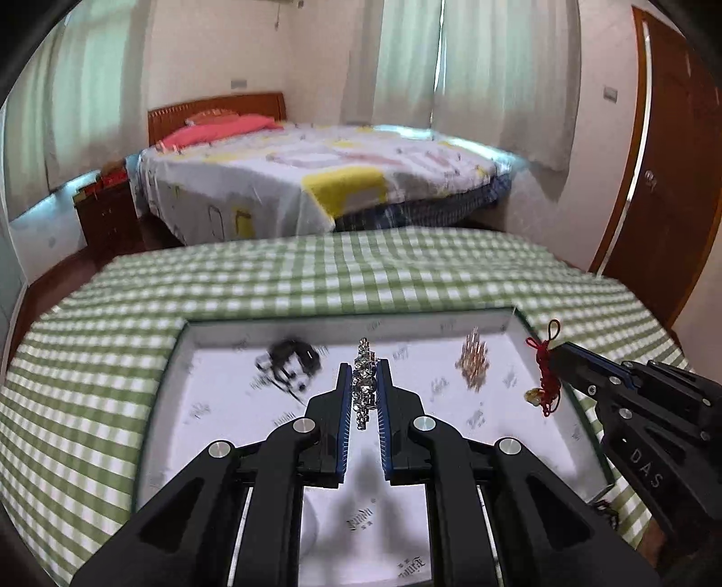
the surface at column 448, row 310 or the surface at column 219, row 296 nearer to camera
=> the surface at column 448, row 310
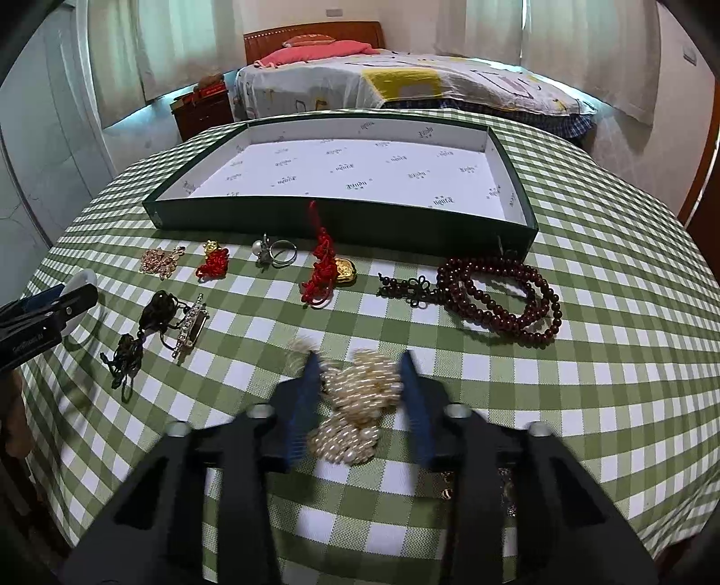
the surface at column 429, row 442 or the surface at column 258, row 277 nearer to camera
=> the surface at column 429, row 442
